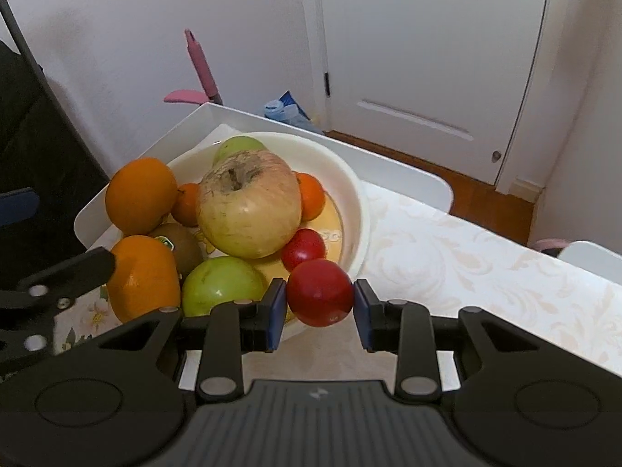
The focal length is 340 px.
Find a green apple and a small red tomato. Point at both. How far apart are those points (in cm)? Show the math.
Green apple: at (222, 279), depth: about 19.7 cm
Small red tomato: at (319, 289), depth: about 13.5 cm
Difference in the image plane: about 5.8 cm
Depth difference = 19.7 - 13.5 = 6.2 cm
Distance = sqrt(difference in the image plane^2 + depth difference^2) = sqrt(5.8^2 + 6.2^2) = 8.5 cm
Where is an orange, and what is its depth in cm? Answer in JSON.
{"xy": [141, 196], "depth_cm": 22.0}
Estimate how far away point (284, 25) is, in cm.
108.0
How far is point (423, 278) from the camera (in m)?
0.241
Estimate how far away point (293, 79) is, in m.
1.263
